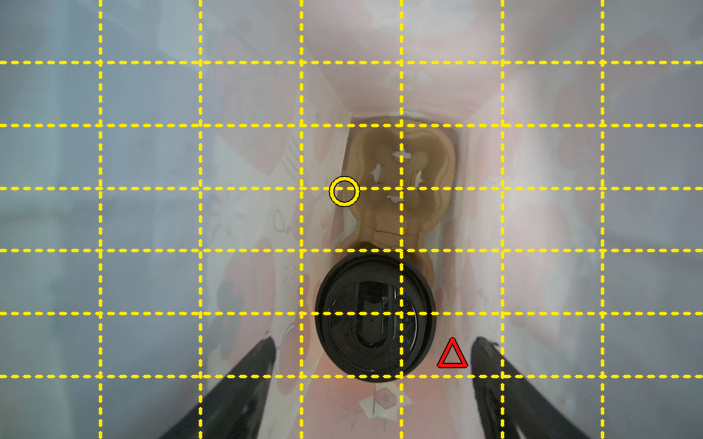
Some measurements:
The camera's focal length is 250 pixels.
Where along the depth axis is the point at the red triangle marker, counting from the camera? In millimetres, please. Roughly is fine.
196
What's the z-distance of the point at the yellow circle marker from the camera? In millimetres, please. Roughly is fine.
254
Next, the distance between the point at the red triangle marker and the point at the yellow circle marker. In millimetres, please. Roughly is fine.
166
